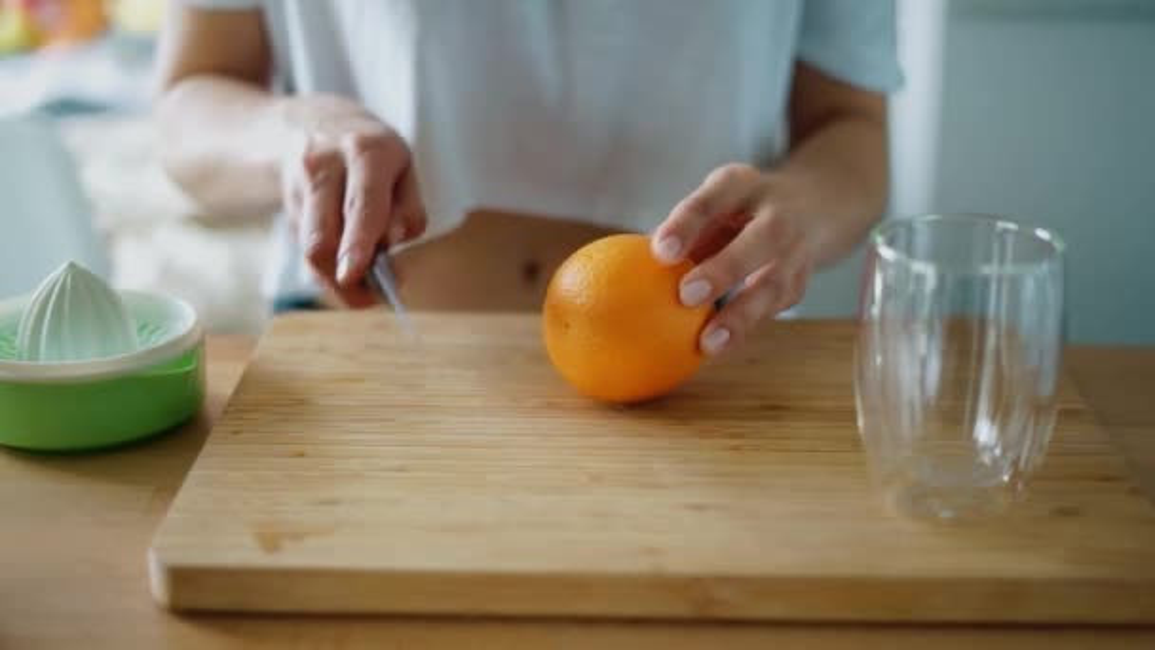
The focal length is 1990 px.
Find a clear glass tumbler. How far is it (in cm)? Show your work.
Location: (958, 360)
Edges: (946, 516), (969, 215)
Size in the image = √((969 − 946)² + (516 − 215)²) = 302 px
Physical size ≈ 12.7 cm
Depth = focal length × physical size ÷ size in the image = 1990 × 12.7 ÷ 302 = 83.7 cm
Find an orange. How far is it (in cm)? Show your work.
Location: (620, 322)
Edges: (578, 249), (663, 394)
Size in the image = √((663 − 578)² + (394 − 249)²) = 168 px
Physical size ≈ 7.7 cm
Depth = focal length × physical size ÷ size in the image = 1990 × 7.7 ÷ 168 = 91.2 cm
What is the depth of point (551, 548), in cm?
81.7
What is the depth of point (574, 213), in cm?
123.0
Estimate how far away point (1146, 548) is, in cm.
82.7
